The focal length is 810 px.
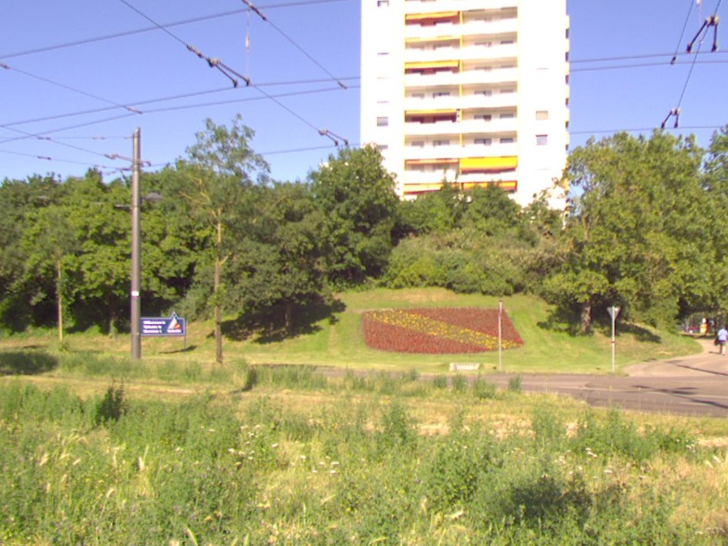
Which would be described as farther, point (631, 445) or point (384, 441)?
point (384, 441)

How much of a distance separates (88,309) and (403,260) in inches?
1084

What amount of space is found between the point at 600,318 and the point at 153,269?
29.5m

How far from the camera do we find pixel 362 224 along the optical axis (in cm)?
5354

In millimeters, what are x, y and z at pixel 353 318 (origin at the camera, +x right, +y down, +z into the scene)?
(-617, 2740, 50271)

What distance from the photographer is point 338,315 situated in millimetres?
50847

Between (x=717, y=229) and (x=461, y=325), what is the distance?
110 feet

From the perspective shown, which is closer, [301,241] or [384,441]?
[384,441]

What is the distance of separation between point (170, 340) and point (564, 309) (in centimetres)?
2548

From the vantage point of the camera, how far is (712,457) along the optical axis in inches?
342

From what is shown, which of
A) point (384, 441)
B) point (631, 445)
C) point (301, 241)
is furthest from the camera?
point (301, 241)

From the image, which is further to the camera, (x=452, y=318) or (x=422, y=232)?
(x=422, y=232)

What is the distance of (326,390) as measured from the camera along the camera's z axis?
1875cm

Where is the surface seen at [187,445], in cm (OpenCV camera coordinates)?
(-175, 167, 810)

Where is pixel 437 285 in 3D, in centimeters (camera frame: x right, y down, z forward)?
(501, 82, 5433)

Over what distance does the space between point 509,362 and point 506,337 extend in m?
5.60

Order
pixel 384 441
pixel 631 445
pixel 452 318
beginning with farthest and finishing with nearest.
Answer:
pixel 452 318 > pixel 384 441 > pixel 631 445

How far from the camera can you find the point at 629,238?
45.7 m

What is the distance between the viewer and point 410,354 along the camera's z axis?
42.3 metres

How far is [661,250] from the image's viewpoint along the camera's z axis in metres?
43.8

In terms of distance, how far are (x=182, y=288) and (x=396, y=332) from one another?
76.6ft

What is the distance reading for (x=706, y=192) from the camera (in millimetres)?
72013

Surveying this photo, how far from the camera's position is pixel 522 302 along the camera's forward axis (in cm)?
5230
